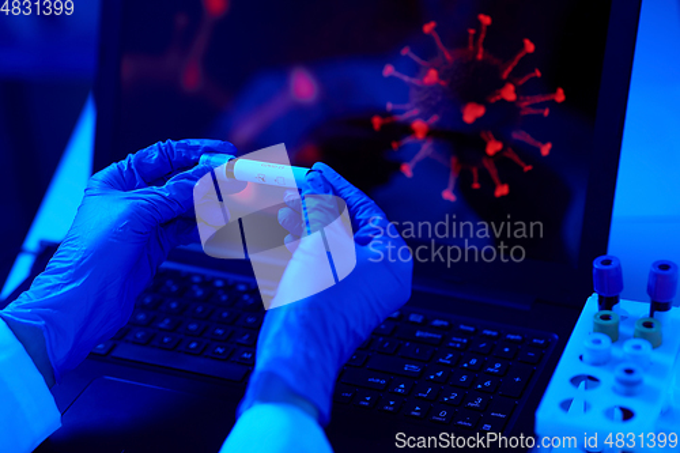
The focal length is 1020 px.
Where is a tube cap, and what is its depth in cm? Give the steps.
Location: (607, 275)
Edge pixels: (605, 255), (609, 295)
Span in the image = sqrt((609 - 605)^2 + (295 - 255)^2) = 40 px
True span: about 2.7 cm
Distance = focal length * true span / span in the image = 1020 * 2.7 / 40 = 68.8 cm
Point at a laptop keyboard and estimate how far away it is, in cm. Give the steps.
Location: (374, 370)
Edge pixels: (129, 321), (529, 382)
Span in the image = sqrt((529 - 129)^2 + (382 - 321)^2) = 405 px
True span: about 30.3 cm
Distance = focal length * true span / span in the image = 1020 * 30.3 / 405 = 76.3 cm
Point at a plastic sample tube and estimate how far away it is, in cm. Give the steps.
Location: (257, 170)
Edge pixels: (200, 159), (303, 180)
Span in the image = sqrt((303 - 200)^2 + (180 - 159)^2) = 105 px
True span: about 8.0 cm
Distance = focal length * true span / span in the image = 1020 * 8.0 / 105 = 77.7 cm
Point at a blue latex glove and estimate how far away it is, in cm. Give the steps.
Location: (332, 310)
Edge pixels: (289, 400), (367, 199)
Span in the image = sqrt((367 - 289)^2 + (400 - 199)^2) = 216 px
True span: about 14.5 cm
Distance = focal length * true span / span in the image = 1020 * 14.5 / 216 = 68.5 cm
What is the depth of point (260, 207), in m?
0.834
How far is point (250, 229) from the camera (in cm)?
86.9
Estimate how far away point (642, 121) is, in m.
0.846
